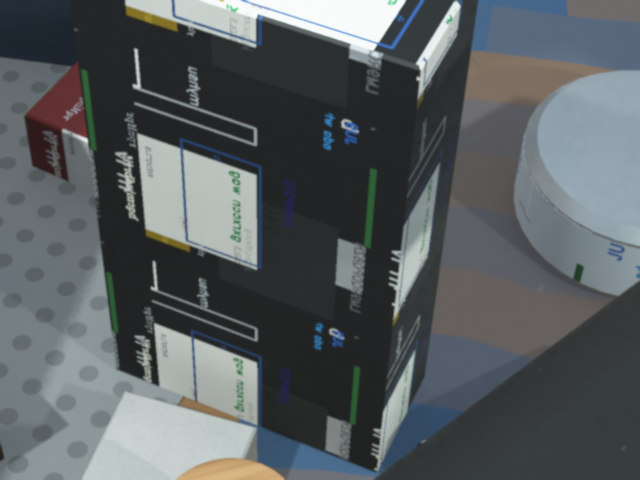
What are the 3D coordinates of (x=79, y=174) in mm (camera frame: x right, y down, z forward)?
(-85, -23, 514)

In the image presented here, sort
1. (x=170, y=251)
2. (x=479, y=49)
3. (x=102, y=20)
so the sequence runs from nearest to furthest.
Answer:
(x=102, y=20)
(x=170, y=251)
(x=479, y=49)

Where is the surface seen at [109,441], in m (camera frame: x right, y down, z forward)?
(-0.062, 0.059, 0.427)

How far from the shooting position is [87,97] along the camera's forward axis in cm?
37.7

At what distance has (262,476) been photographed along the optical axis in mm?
375

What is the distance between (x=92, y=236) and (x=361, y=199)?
0.561 ft

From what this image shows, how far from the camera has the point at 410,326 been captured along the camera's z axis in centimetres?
41.4

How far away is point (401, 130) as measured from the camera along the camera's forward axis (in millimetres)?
337

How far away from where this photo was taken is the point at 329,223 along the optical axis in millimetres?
371

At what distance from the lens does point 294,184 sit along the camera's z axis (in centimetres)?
36.6

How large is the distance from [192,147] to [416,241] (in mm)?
63

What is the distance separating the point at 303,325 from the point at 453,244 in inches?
4.58

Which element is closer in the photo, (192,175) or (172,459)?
(192,175)

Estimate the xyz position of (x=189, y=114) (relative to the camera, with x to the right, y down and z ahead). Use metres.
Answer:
(-0.033, -0.031, 0.364)

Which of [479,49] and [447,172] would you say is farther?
[479,49]

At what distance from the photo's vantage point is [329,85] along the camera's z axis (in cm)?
33.6

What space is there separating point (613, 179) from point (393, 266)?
138 mm

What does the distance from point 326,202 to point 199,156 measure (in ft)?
0.117

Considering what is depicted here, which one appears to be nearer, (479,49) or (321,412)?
(321,412)

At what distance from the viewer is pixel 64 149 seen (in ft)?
1.667

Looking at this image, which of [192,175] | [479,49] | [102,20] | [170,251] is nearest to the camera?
[102,20]

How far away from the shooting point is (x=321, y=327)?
15.89 inches

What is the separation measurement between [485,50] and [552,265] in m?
0.116
